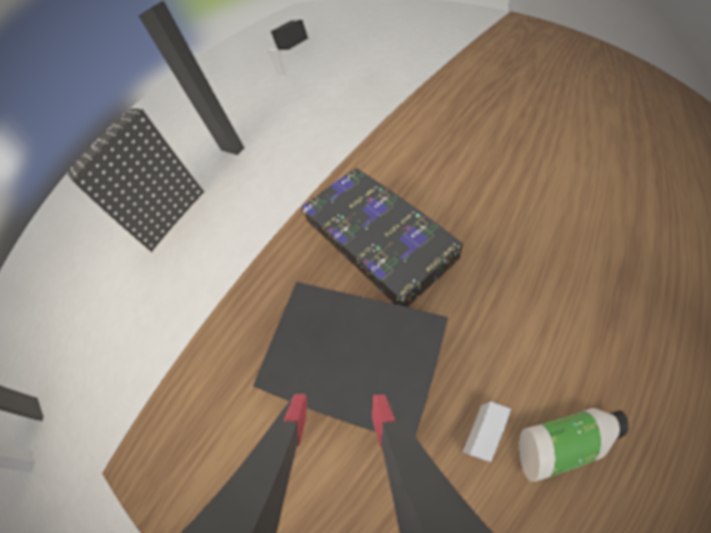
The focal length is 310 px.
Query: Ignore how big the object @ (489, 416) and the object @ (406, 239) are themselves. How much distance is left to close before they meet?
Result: 13.4 cm
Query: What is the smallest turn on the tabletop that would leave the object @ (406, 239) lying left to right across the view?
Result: 50 degrees
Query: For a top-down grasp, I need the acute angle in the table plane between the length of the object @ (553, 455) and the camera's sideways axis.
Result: 5 degrees
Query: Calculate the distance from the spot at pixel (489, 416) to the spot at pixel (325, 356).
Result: 17.0 cm
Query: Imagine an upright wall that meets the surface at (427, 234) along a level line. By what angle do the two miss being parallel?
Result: 90 degrees
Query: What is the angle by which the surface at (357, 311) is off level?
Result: 0 degrees
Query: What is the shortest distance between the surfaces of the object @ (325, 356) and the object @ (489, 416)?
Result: 5.2 cm
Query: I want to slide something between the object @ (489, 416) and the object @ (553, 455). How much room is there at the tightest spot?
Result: 2.5 cm
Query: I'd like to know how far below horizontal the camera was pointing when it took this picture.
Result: 58 degrees
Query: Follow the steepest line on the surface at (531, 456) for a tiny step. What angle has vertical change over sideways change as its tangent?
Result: 90 degrees
